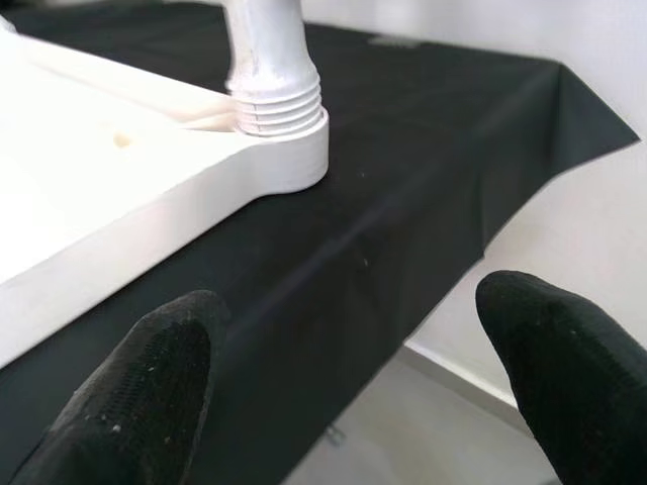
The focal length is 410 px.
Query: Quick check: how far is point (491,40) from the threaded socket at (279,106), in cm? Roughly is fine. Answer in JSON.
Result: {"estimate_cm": 37}
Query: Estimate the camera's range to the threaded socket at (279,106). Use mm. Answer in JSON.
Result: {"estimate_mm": 213}
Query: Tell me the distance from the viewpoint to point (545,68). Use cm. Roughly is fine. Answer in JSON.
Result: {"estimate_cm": 39}
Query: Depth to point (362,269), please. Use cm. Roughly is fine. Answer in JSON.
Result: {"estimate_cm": 23}
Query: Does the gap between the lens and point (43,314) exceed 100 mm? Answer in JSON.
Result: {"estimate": true}
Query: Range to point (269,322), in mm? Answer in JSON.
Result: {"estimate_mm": 183}
